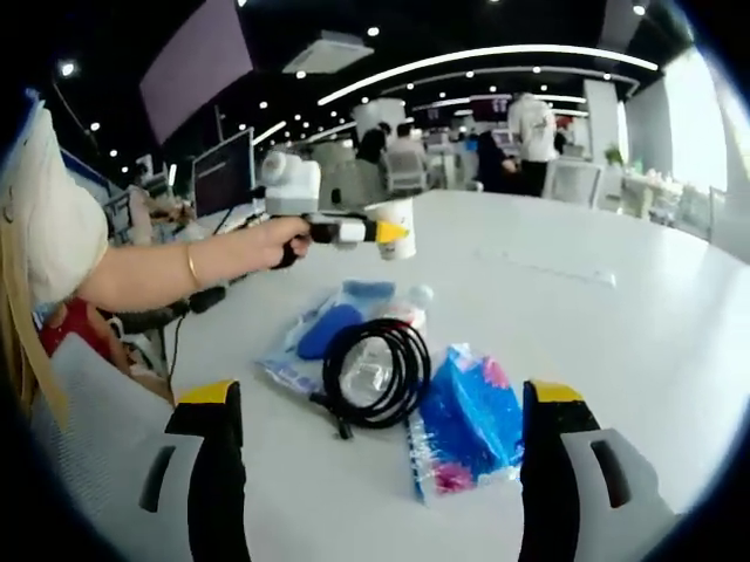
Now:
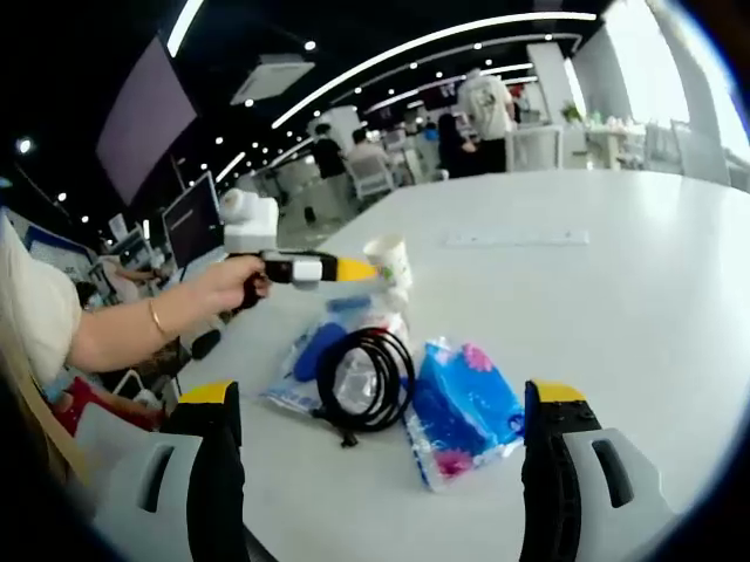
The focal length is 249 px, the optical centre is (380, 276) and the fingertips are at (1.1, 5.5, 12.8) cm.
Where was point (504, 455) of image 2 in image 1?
[510, 478]
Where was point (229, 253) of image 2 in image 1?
[270, 214]
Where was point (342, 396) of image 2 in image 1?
[347, 384]
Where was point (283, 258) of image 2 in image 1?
[328, 220]
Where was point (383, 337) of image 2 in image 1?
[406, 332]
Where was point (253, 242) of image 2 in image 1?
[294, 205]
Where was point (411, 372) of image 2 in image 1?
[427, 375]
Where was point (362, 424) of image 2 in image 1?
[362, 418]
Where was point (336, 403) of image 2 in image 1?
[339, 391]
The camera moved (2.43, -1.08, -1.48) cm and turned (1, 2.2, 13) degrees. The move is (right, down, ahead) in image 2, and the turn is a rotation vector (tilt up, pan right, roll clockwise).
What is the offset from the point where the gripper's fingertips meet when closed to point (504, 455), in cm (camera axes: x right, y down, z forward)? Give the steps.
Match in image 1: (510, 478)
Lens distortion: too large to triangulate
Estimated depth: about 12.7 cm
Right of the camera: about 8.9 cm
Down from the camera: about 12.9 cm
Offset = (right, down, depth) - fingertips = (8.9, 12.9, 12.7) - (1.1, 5.5, 12.8) = (7.8, 7.4, -0.1) cm
Is that point where the fingertips would close? no
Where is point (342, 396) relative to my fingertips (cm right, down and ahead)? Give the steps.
Match in image 1: (347, 384)
Lens distortion: too large to triangulate
Estimated depth: about 23.8 cm
Right of the camera: about -3.9 cm
Down from the camera: about 12.6 cm
Offset = (right, down, depth) - fingertips = (-3.9, 12.6, 23.8) - (1.1, 5.5, 12.8) = (-5.0, 7.1, 11.0) cm
Is that point where the fingertips would close? no
